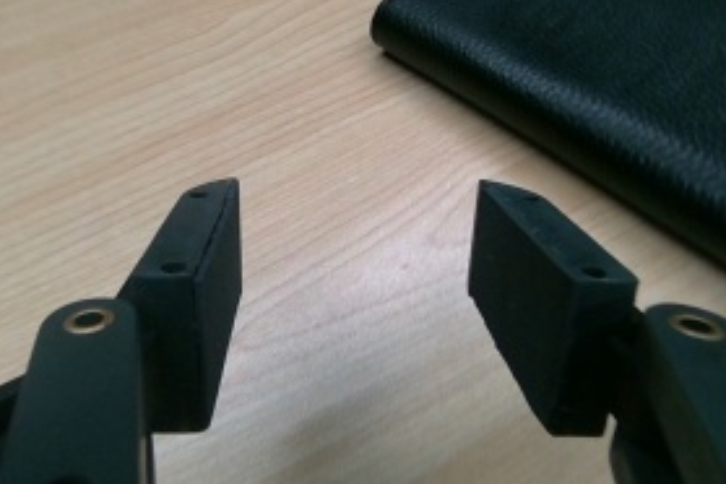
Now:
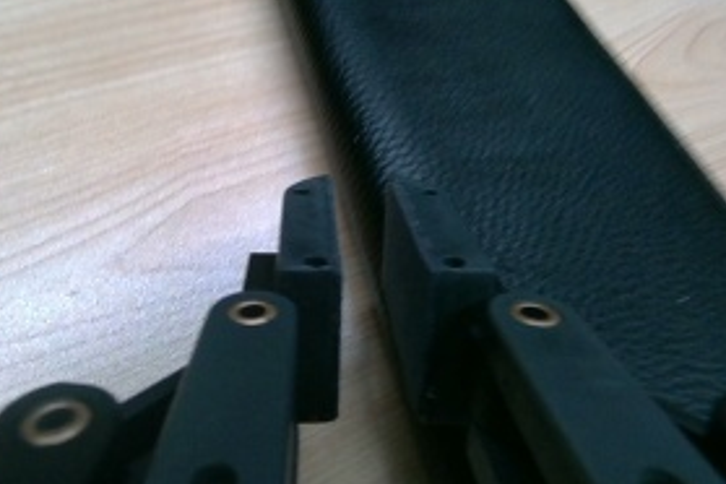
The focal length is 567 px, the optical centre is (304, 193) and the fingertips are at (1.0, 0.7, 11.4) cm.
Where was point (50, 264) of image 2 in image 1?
[381, 247]
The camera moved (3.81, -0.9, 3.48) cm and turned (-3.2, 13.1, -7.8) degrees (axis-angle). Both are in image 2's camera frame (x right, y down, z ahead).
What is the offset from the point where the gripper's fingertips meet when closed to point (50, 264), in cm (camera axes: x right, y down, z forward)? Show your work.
In image 1: (381, 247)
Lens distortion: small
With the camera's turn undone = (381, 247) rotated by (3.2, -13.1, 7.8) degrees = (245, 216)
Shift in x = 245 - 50 = 195 px
Pixels from centre = 245 - 304 = -59 px
Depth = (focal length * move right - pixels from centre * move ahead) / shift = (567 * 3.81 - (-59) * 3.48) / 195 = (2160.27 - (-205.32)) / 195 = 2365.59 / 195 = 12.1 cm
Right of the camera = (x - centre x) * depth / focal length = (50 - 304) * 12.1 / 567 = -5.4 cm
Down from the camera = (y - centre y) * depth / focal length = (264 - 193) * 12.1 / 567 = 1.5 cm
Offset = (right, down, depth) - fingertips = (-5.4, 1.5, 12.1) - (1.0, 0.7, 11.4) = (-6.4, 0.8, 0.7) cm
If I closed now, would that point be between the fingertips? no
